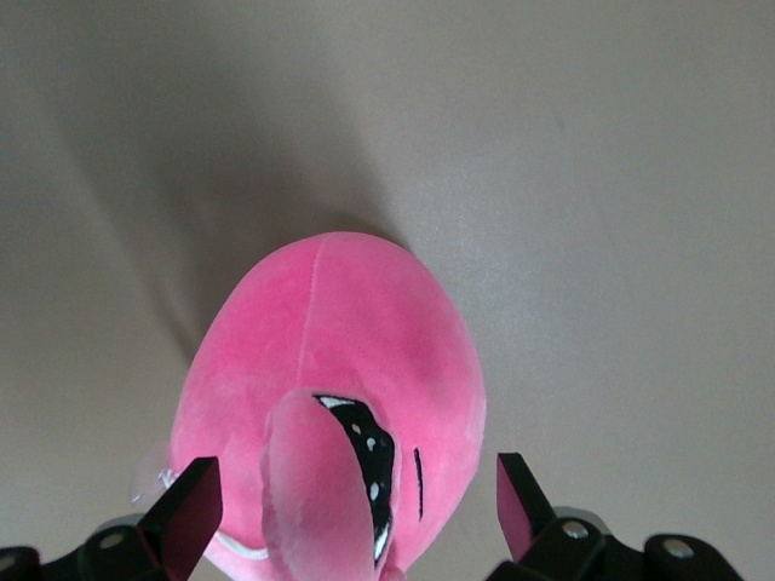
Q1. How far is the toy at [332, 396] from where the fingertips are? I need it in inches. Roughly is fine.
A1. approximately 1 inch

